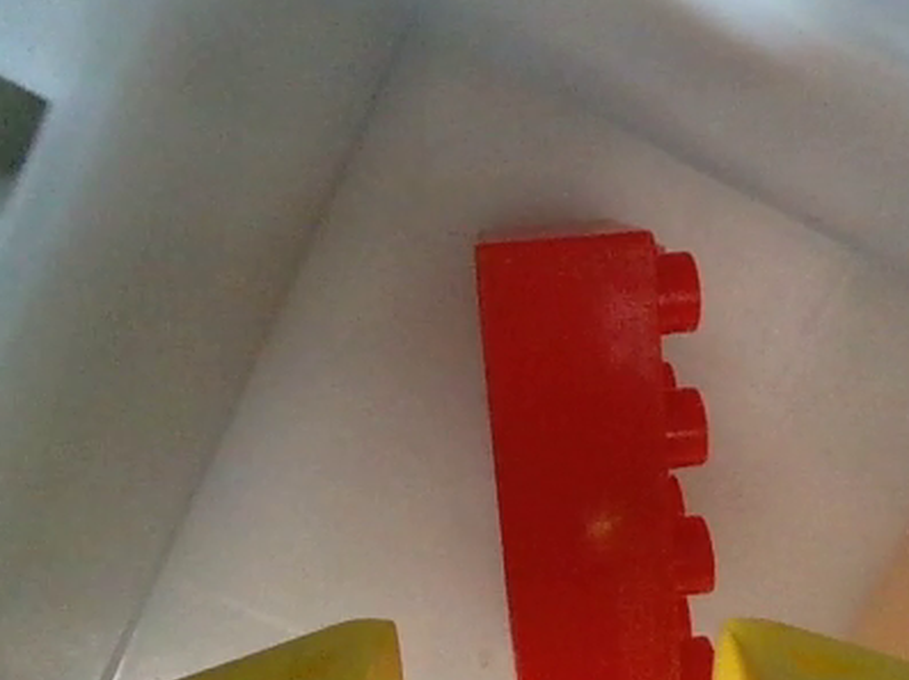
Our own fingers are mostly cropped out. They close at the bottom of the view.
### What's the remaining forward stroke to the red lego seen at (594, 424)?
1.8 centimetres

